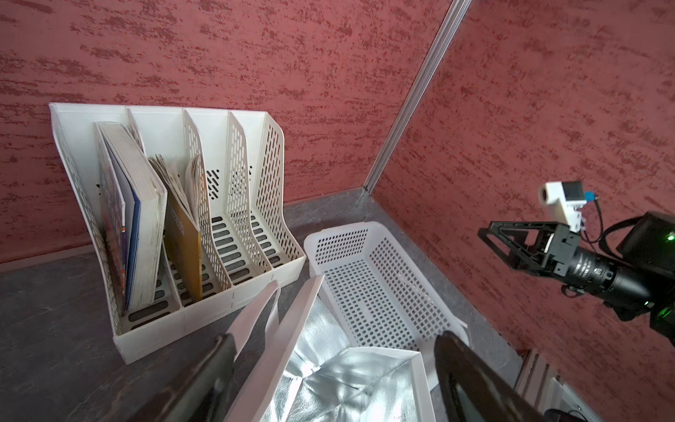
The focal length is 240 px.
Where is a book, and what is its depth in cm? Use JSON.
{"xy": [141, 191], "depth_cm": 30.9}
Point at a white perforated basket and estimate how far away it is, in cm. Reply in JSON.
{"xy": [383, 301], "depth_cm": 61.9}
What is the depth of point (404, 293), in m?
0.607
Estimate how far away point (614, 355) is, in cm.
56.7
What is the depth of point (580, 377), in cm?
62.2
